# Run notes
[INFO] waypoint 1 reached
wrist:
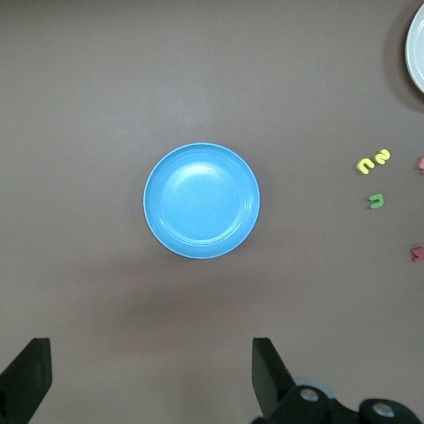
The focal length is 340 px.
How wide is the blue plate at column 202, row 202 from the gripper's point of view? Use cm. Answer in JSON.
{"answer_cm": 20.0}
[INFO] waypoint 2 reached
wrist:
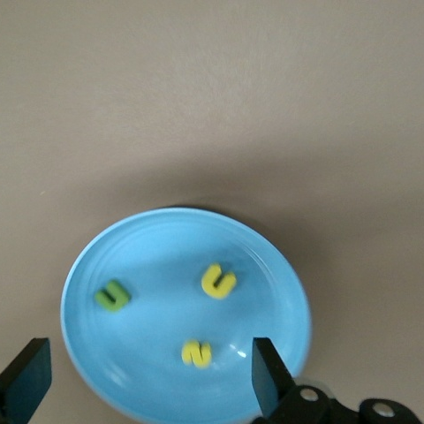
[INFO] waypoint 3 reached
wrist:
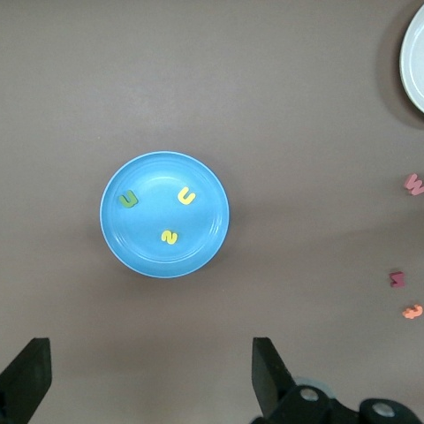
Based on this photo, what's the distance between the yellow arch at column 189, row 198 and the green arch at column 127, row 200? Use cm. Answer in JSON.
{"answer_cm": 9.6}
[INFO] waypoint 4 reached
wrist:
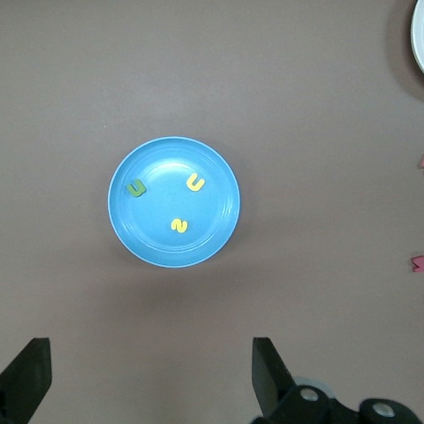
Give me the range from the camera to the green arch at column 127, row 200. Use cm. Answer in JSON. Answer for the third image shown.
{"answer_cm": 53.3}
